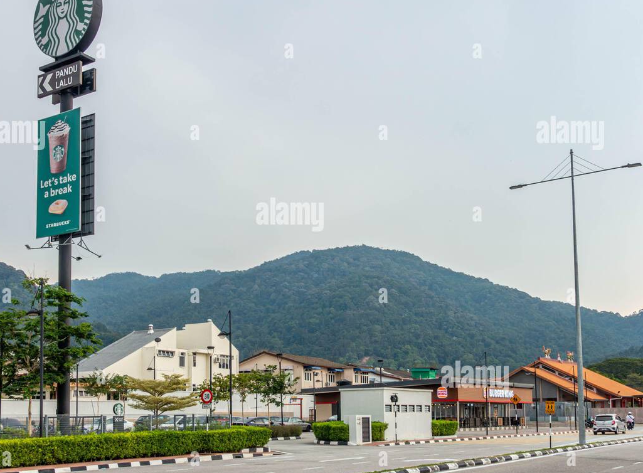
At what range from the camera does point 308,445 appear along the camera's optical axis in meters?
42.0

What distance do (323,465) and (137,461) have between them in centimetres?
737

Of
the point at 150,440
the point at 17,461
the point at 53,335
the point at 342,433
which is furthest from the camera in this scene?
the point at 342,433

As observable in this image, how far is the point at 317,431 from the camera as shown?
4255 cm

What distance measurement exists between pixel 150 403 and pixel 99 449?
1184 inches

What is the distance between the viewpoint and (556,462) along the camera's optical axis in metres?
25.3

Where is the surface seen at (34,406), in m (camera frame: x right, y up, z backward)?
(-19.74, -11.69, -51.70)

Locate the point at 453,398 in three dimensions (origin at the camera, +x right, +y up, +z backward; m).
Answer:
(10.48, -12.82, -60.93)

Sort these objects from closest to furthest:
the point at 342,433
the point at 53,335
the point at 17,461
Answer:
the point at 17,461 < the point at 53,335 < the point at 342,433

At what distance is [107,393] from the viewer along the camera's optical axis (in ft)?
223

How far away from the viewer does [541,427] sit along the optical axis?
7187cm

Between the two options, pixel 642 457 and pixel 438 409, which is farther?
pixel 438 409

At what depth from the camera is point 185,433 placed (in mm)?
30890

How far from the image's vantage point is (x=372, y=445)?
40.4m

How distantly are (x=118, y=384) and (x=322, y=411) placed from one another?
60.2ft

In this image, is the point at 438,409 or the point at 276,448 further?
the point at 438,409

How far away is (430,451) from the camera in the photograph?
1287 inches

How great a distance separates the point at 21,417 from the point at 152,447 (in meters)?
23.1

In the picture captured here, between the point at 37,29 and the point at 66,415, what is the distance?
70.1 feet

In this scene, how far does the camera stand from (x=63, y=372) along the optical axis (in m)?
35.5

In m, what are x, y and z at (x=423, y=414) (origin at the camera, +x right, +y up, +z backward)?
(6.15, -10.83, -46.50)

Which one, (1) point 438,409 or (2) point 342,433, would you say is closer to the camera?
(2) point 342,433

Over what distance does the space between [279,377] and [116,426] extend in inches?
1478
